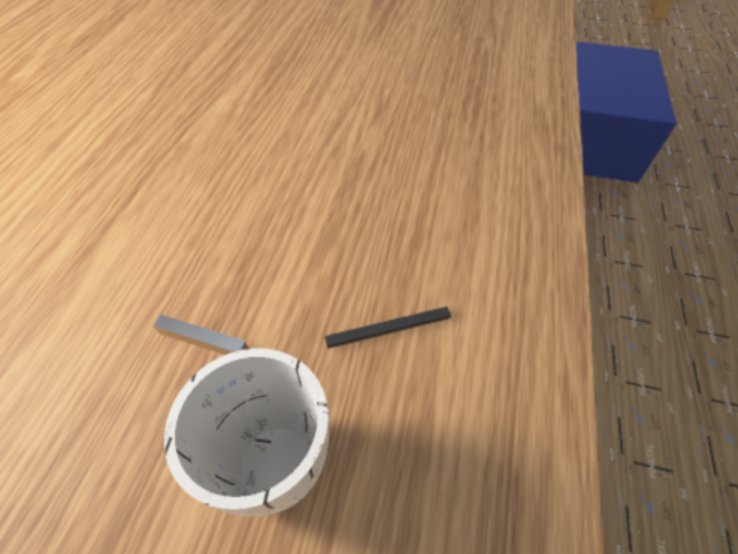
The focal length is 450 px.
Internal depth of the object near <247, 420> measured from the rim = 83 mm
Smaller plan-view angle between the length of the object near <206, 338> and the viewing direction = 72 deg
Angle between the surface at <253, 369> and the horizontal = 87 deg
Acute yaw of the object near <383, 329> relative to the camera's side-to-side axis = 16 deg
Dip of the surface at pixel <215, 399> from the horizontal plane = 85 deg
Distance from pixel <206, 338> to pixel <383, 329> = 132 mm
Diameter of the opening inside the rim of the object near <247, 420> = 70 mm
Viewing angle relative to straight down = 37 deg
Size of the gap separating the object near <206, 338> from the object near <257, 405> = 50 mm
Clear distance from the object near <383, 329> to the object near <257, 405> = 59 mm
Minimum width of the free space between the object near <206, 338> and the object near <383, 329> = 58 mm
